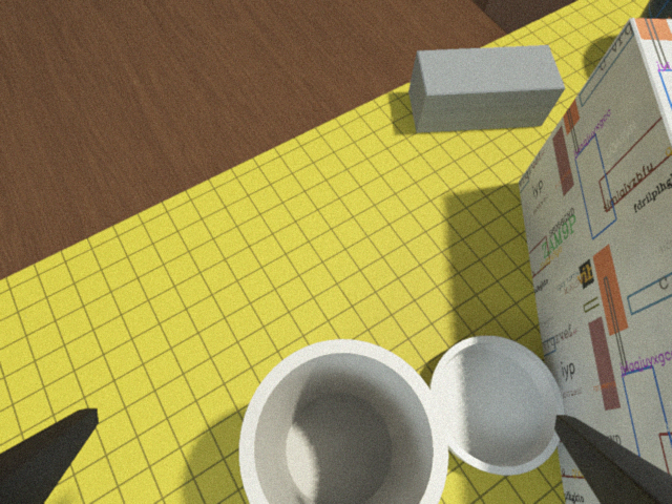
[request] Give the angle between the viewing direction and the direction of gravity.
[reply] About 25°.
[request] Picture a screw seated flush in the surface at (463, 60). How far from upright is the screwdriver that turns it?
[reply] About 0°.
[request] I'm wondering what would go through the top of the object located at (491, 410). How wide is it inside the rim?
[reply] About 2 inches.
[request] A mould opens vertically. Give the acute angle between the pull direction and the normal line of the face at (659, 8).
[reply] About 88°.
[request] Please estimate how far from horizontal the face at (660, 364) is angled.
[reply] About 90°.
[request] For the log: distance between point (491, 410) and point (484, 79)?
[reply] About 8 inches.
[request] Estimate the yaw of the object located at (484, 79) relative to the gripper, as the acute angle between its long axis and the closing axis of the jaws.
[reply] About 5°.
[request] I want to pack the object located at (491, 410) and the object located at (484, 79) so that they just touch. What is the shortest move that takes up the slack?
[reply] About 6 inches.
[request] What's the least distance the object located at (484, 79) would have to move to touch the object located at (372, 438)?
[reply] About 7 inches.
